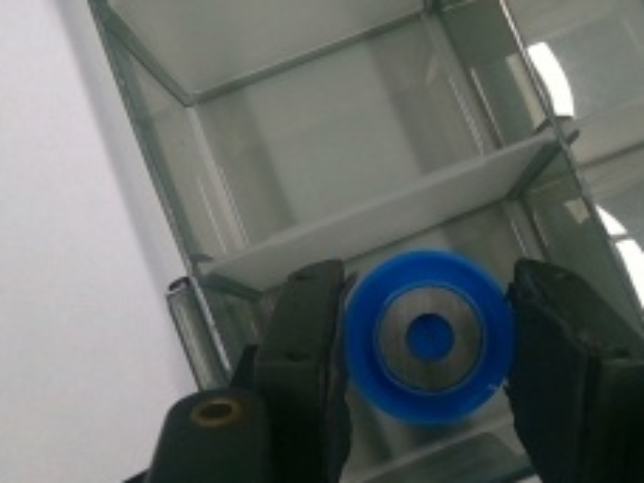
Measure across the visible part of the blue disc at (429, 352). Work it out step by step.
True span ≈ 2.6 cm
Edges: (429, 252), (429, 422)
Span in the image = 422 - 252 = 170 px
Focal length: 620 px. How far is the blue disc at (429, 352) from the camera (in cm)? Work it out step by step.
Depth = focal length × true span / span in the image = 620 × 2.6 / 170 = 9.5 cm
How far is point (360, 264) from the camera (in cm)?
13.9
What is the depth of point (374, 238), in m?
0.13
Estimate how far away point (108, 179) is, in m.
0.14
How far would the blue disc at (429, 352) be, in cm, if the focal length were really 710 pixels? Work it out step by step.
Depth = focal length × true span / span in the image = 710 × 2.6 / 170 = 10.9 cm
